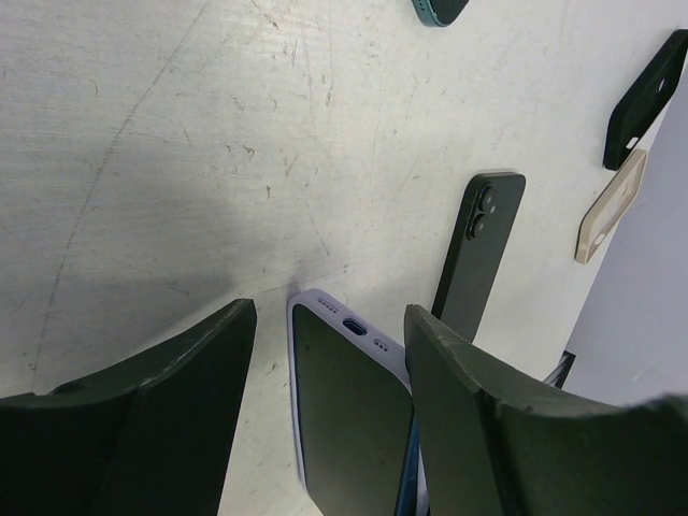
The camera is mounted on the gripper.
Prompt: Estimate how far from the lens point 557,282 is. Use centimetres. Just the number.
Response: 49

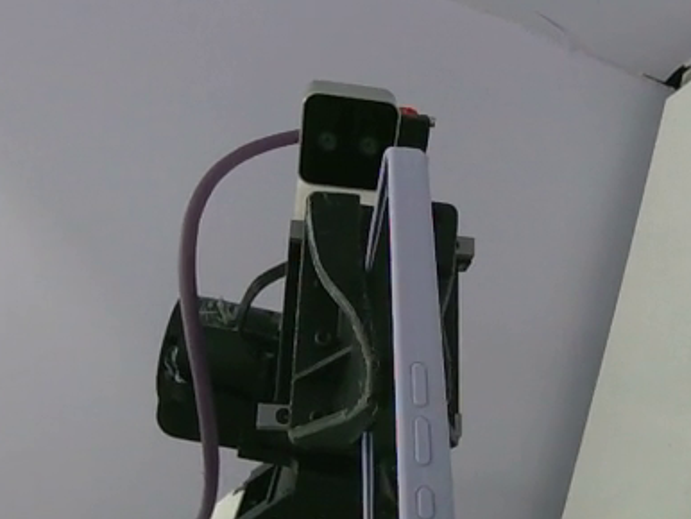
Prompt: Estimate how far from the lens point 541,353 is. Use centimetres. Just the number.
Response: 70

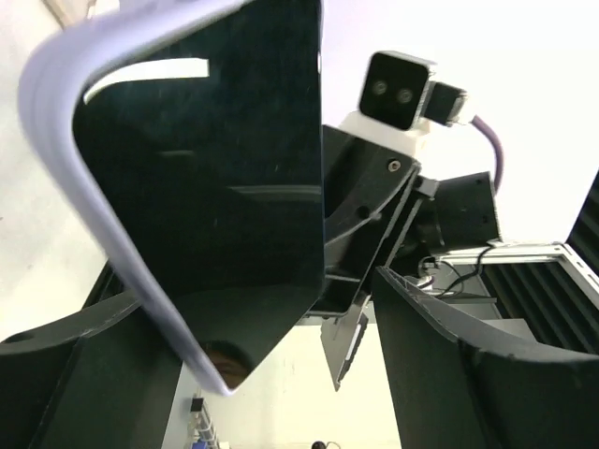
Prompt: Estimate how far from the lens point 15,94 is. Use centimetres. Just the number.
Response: 32

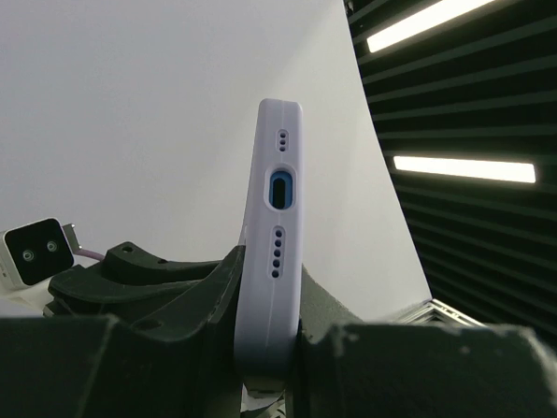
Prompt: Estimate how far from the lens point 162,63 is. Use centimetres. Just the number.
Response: 74

